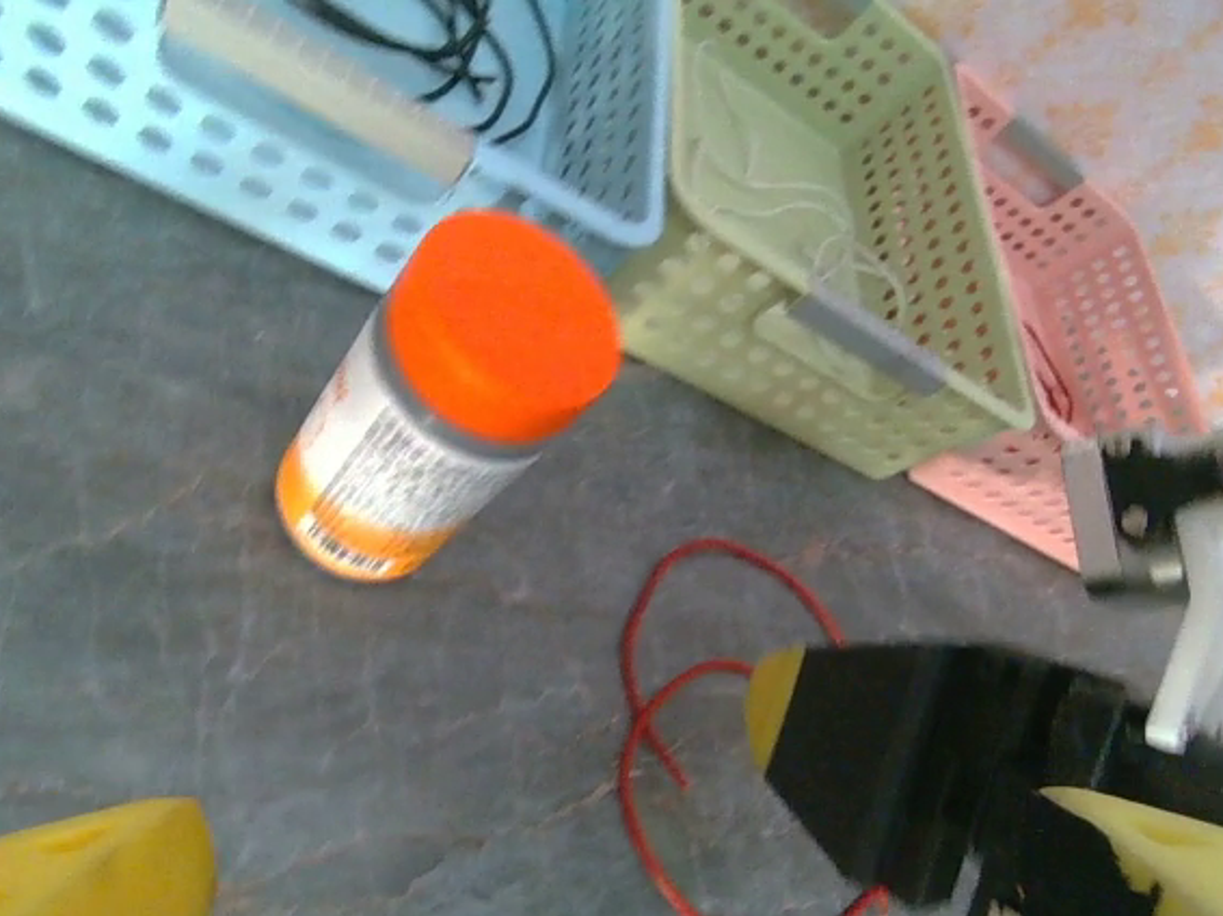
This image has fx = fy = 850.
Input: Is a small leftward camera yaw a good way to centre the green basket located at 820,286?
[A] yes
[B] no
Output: B
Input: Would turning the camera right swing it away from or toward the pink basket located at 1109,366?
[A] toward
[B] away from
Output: A
